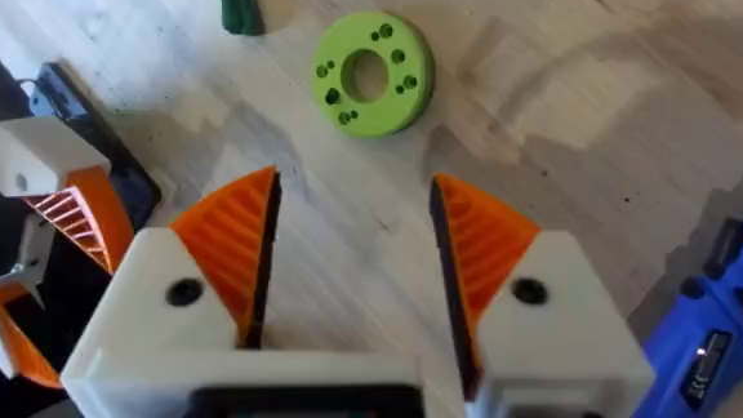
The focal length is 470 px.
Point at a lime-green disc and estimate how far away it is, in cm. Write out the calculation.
Pixel: (364, 31)
Endpoints: (373, 12), (373, 136)
Span in the image = 136 - 12 = 124 px
Real span ≈ 8.4 cm
Depth = focal length * real span / span in the image = 470 * 8.4 / 124 = 31.8 cm
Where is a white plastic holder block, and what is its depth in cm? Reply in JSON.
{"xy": [40, 151], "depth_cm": 24.5}
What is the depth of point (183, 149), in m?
0.456
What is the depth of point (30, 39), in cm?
52.6
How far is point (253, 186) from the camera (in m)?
0.188
